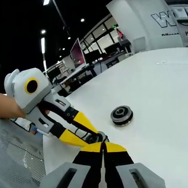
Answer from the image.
What's the range from the camera to the small metal wheel at <96, 137> (cm)? Reply in plain English. Answer: I'd say 13.0 centimeters.
What's the distance from my viewpoint to the surface at <44, 130> (cm)? Reply in plain English. Answer: 12.0 centimeters, roughly.
quick check: the surface at <98, 46> or the surface at <133, 95> closer to cam? Reply in plain English. Answer: The surface at <133, 95>, it seems.
the camera and the surface at <120, 118> more than 35 centimeters apart? Answer: no
Please determine whether the surface at <51, 116> is closer to the camera than the surface at <115, 35>. Answer: yes
distance from the surface at <115, 35> to the surface at <120, 118> (cm)? Reply in plain English. Answer: That's roughly 379.9 centimeters.
